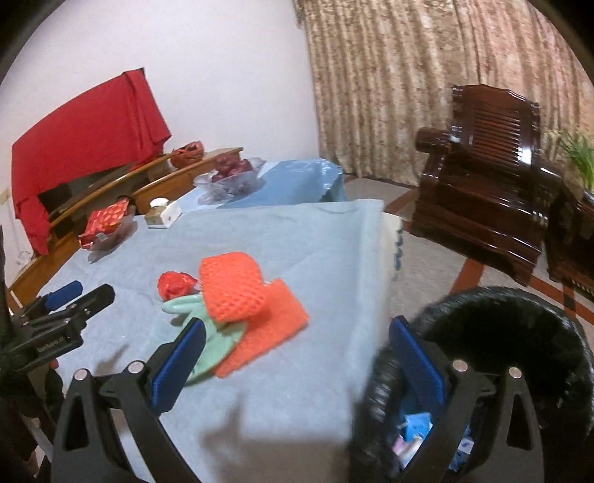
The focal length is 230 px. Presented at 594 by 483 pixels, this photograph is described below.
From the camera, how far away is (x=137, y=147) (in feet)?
3.314

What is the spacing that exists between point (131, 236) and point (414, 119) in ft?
7.083

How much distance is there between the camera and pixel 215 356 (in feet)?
0.723

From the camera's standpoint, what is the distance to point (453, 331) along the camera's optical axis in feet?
0.729

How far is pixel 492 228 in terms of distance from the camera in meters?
0.816

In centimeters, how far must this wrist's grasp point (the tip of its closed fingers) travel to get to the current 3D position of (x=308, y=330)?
14.6

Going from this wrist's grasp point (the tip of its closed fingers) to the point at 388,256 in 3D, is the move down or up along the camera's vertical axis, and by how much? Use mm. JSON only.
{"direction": "up", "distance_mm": 31}

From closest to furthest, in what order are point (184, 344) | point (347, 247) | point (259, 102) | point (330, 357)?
point (184, 344) < point (330, 357) < point (347, 247) < point (259, 102)

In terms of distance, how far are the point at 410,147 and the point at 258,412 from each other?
7.190ft

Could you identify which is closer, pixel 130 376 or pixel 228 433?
pixel 130 376

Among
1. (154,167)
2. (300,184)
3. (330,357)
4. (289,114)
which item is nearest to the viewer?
(330,357)

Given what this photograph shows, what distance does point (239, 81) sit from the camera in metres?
1.597

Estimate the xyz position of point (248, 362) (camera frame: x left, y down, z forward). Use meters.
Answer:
(0.055, 0.126, 0.238)

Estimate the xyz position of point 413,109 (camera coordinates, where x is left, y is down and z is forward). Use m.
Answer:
(-1.011, -1.257, 1.507)

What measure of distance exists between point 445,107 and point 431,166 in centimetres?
84.6

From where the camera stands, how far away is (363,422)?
5.67 inches

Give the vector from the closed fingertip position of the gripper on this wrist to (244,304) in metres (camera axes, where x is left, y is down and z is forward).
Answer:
(0.055, 0.016, 0.100)

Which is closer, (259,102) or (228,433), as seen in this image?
(228,433)

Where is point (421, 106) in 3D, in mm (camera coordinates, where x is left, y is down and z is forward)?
(-1060, -1254, 1435)

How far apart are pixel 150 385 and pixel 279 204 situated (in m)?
0.606

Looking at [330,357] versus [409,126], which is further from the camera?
[409,126]

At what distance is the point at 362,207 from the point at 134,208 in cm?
140.3

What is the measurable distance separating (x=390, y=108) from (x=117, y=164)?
2.219m

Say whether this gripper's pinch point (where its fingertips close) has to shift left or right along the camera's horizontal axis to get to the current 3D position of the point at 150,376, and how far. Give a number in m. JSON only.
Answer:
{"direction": "left", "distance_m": 0.053}

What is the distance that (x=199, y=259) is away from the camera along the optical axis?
0.445m

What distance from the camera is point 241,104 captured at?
1.719m

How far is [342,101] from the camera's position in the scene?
1961 mm
